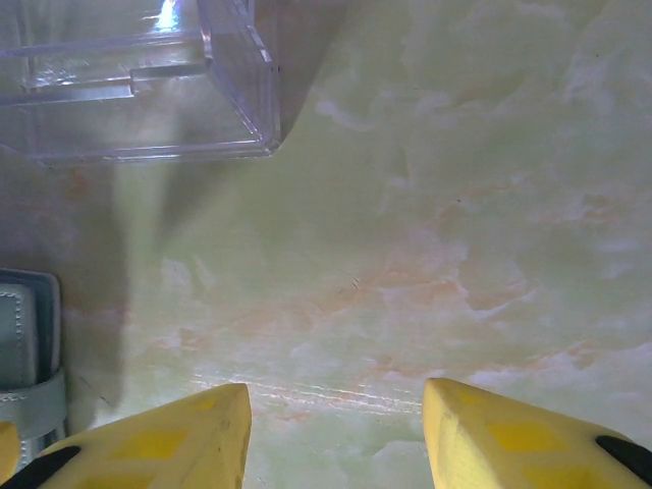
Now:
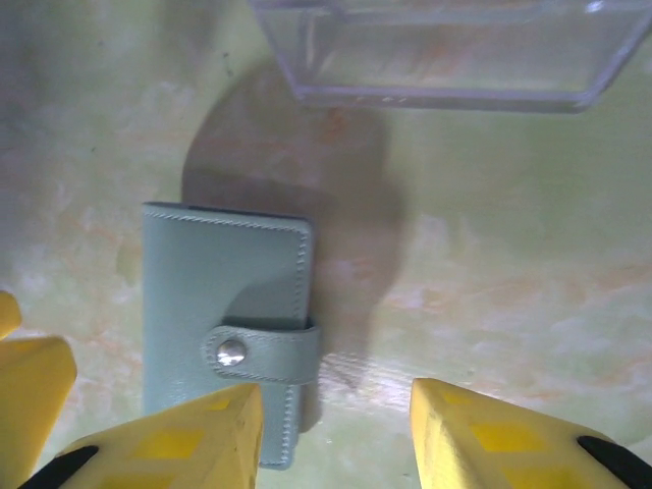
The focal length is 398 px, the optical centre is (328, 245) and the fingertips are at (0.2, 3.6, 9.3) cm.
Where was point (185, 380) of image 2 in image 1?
out of view
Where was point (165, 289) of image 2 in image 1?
out of view
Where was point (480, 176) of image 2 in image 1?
[205, 220]
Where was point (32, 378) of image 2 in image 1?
out of view
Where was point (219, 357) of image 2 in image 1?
out of view
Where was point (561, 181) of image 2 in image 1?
[271, 218]
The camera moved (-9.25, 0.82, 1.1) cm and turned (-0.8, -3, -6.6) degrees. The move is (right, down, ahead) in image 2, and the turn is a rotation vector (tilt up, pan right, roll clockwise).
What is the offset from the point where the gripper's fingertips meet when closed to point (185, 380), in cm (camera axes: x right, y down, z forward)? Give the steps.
In image 1: out of view, so can't triangulate
Depth: about 16.3 cm
Right of the camera = (x - centre x) * depth / focal length = (185 - 328) * 16.3 / 398 = -5.9 cm
Down from the camera = (y - centre y) * depth / focal length = (380 - 245) * 16.3 / 398 = 5.5 cm
From the fingertips = (right, down, depth) - fingertips = (-5.9, 5.5, 16.3) - (0.2, 3.6, 9.3) = (-6.1, 1.9, 7.0) cm
Between the fingers? no
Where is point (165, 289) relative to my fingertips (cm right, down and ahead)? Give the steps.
In image 1: out of view, so can't triangulate
Depth: about 16.2 cm
Right of the camera = (x - centre x) * depth / focal length = (165 - 328) * 16.2 / 398 = -6.6 cm
Down from the camera = (y - centre y) * depth / focal length = (289 - 245) * 16.2 / 398 = 1.8 cm
From the fingertips = (right, down, depth) - fingertips = (-6.6, 1.8, 16.2) - (0.2, 3.6, 9.3) = (-6.8, -1.8, 6.9) cm
Between the fingers? no
